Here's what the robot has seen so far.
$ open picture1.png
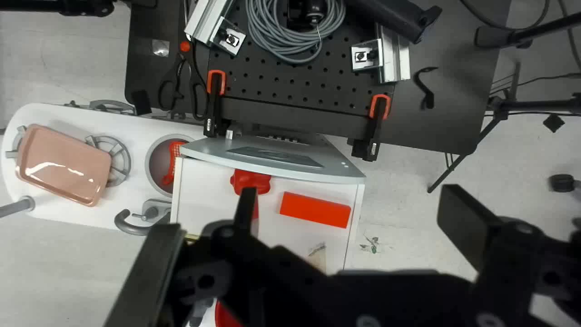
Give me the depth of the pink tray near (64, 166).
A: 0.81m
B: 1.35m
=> A
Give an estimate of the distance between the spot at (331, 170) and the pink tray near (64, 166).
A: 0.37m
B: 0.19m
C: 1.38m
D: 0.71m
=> D
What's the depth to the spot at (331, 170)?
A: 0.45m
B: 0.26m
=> A
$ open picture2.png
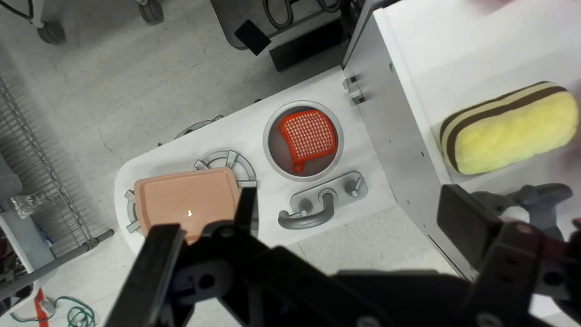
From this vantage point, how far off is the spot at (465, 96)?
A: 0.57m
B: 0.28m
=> B
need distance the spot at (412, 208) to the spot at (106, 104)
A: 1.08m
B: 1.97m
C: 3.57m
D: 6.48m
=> A
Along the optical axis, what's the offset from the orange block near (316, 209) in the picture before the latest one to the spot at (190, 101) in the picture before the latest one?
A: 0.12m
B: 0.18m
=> A
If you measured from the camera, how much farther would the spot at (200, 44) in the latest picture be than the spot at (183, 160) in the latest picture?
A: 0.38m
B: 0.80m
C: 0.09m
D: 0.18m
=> A
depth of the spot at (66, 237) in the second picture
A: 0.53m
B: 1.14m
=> B
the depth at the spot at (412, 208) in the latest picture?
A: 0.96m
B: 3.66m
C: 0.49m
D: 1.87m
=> C
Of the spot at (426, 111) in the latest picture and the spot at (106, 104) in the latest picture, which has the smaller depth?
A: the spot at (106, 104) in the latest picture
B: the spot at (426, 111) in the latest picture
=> B
